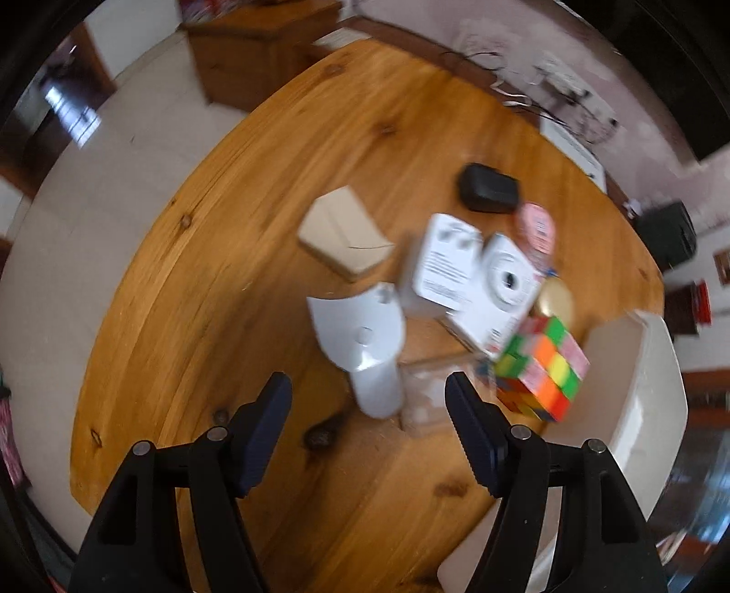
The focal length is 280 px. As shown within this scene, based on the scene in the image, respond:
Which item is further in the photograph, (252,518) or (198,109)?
(198,109)

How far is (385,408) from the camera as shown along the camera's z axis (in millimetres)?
168

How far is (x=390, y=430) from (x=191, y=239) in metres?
0.203

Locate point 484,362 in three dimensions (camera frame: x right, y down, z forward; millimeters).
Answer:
(86, 42, 189)

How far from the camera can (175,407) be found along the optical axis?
158mm

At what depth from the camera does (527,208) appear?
21.7 centimetres

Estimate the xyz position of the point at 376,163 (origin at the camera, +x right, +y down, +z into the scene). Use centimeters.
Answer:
(0.9, -12.0, 21.6)

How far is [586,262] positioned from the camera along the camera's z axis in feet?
0.806

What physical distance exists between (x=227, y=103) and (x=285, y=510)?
135.7 cm

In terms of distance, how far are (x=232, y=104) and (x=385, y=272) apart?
121.7 centimetres

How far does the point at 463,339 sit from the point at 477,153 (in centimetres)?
19.0

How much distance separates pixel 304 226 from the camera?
0.573 ft

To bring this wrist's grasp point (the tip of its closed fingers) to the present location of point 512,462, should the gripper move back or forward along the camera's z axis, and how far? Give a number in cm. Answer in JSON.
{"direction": "back", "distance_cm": 6.5}

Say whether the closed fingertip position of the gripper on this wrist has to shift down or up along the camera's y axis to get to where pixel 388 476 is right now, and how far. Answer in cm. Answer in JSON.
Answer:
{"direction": "down", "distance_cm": 8.9}

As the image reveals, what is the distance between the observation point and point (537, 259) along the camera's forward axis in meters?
0.212

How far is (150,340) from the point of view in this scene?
16.1cm

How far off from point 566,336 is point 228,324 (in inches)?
9.21

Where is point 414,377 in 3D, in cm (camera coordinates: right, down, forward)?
(3.3, 4.9, 18.6)

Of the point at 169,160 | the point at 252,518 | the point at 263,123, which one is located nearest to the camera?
the point at 252,518

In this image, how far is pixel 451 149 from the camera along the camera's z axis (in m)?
0.234

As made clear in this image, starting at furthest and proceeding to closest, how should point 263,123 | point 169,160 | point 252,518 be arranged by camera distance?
point 169,160 → point 263,123 → point 252,518

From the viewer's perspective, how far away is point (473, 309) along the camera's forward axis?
184mm

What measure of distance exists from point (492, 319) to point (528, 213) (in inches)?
4.51

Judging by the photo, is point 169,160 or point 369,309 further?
point 169,160

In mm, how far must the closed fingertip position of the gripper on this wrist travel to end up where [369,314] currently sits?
51

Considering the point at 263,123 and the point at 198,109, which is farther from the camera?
the point at 198,109

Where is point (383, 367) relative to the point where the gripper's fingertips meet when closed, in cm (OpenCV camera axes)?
(1.1, 0.4, 3.9)
